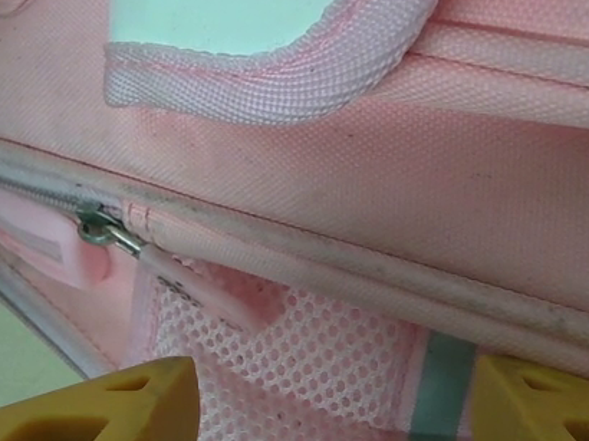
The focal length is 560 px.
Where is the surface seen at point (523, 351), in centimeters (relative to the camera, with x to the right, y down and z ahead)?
(3.4, 1.9, 8.1)

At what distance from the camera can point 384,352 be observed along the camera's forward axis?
10.6 cm

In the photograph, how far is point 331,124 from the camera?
0.297 feet

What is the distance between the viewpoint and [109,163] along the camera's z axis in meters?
0.112

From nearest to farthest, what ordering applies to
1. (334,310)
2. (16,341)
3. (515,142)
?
(515,142)
(334,310)
(16,341)

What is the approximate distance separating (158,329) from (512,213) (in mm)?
78

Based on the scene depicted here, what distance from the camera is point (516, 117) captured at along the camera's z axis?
0.213 feet

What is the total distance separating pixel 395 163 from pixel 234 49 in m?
0.029

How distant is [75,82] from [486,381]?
0.094 meters

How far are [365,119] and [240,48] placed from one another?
0.84 inches

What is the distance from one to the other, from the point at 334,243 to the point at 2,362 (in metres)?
0.233

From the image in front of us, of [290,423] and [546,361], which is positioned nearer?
[546,361]

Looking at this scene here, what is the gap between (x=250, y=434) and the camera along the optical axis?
4.45 inches

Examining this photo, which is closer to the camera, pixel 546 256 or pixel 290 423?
pixel 546 256

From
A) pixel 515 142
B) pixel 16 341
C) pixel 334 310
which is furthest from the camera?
pixel 16 341

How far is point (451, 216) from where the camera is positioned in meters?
0.082

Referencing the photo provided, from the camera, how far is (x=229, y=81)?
7.6cm

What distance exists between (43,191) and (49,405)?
5.8 cm

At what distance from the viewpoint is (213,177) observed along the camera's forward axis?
0.100 m

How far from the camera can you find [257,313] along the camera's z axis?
0.112 m

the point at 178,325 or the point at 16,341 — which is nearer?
the point at 178,325

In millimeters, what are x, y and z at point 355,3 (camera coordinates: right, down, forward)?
(7, -26, 65)

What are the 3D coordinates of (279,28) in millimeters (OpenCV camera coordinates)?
(-2, -25, 71)
